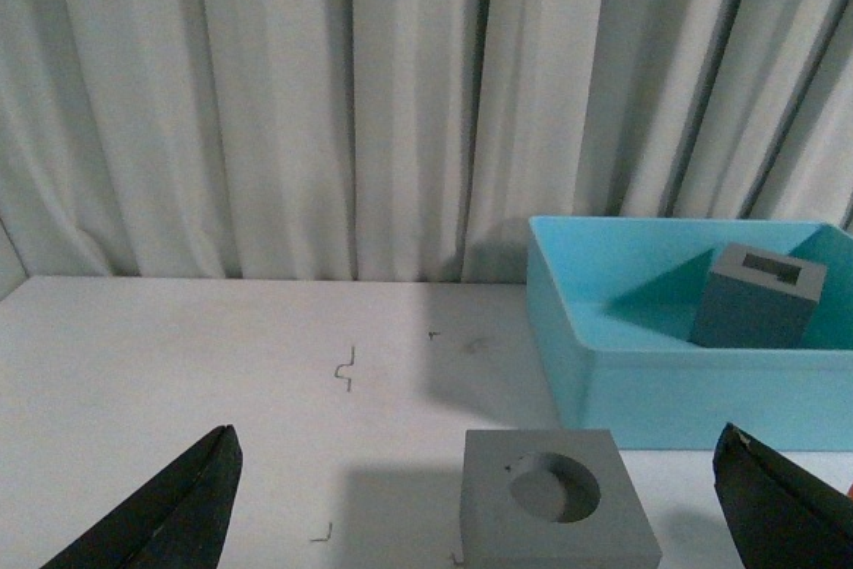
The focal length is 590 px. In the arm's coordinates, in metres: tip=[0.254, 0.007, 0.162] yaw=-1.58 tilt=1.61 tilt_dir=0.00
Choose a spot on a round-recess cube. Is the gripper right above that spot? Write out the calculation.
Round-recess cube: at (556, 552)
Where the gripper would land: below the image
Offset right in the image ≈ 0.068 m
Offset up in the image ≈ 0.116 m
Image right, in the arm's axes = (cos(yaw), sin(yaw)) = (cos(-1.58), sin(-1.58)) = (-0.009, -1.000)
Image up, in the arm's axes = (-sin(yaw), cos(yaw)) = (1.000, -0.009)
Move = offset right * image right + offset up * image up = 0.068 * (-0.009, -1.000) + 0.116 * (1.000, -0.009) = (0.115, -0.069) m
Goal = tip + move = (0.254, 0.007) + (0.115, -0.069) = (0.369, -0.062) m
Length of the move = sqrt(0.115^2 + (-0.069)^2) = 0.134 m
Lined up (within 0.02 m)? 0.134 >= 0.02, so no
